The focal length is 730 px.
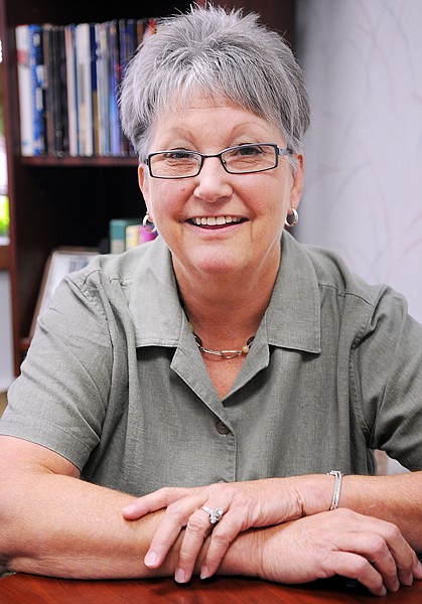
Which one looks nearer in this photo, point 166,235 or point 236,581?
point 236,581

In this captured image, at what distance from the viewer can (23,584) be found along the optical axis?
3.53 ft

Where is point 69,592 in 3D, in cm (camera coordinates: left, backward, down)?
(20, -105, 42)

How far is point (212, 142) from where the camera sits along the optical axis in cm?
133

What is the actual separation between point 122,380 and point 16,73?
141cm

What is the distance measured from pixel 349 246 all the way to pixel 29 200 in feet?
3.61

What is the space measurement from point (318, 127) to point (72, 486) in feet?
5.01

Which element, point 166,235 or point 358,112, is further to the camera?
point 358,112

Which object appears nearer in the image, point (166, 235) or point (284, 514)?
point (284, 514)

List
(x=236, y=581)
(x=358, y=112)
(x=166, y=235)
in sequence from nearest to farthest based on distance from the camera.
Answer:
1. (x=236, y=581)
2. (x=166, y=235)
3. (x=358, y=112)

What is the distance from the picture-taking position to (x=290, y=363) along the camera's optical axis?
4.71 ft

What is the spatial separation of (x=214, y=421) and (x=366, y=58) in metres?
1.22

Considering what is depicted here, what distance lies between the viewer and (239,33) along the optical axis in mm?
1389

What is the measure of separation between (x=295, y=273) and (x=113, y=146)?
1.03 m

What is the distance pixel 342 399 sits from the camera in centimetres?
143

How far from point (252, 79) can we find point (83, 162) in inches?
45.3

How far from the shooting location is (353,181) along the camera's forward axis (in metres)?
2.18

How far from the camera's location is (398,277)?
2020 mm

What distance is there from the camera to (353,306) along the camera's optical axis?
1487mm

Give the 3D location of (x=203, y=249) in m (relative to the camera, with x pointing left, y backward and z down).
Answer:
(0.01, -1.35, -0.10)

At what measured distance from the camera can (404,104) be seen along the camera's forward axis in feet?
6.39

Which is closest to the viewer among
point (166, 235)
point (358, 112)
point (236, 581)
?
point (236, 581)

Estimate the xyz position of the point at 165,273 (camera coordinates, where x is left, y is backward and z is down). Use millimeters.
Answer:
(94, -1518, -60)
